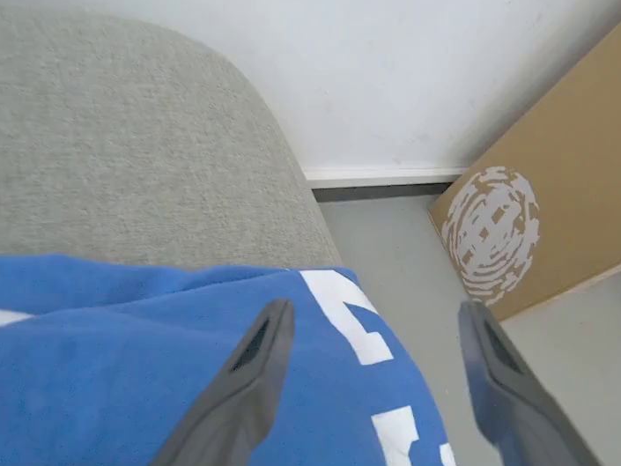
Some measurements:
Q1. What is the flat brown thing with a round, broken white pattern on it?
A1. A brown cardboard-like panel, perhaps a box

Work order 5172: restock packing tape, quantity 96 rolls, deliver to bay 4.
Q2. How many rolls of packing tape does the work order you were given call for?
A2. 96 rolls

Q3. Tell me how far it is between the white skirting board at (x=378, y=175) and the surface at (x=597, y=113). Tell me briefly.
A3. Somewhere around 31.6 centimetres.

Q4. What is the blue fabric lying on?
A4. The blue fabric is lying on a grey upholstered surface.

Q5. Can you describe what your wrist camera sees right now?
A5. I see blue fabric with white markings lying on a grey upholstered surface, with a grey floor, a pale wall and a brown panel beyond my two gripper fingers.

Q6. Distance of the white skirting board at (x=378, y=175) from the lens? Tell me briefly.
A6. Approximately 68.4 centimetres.

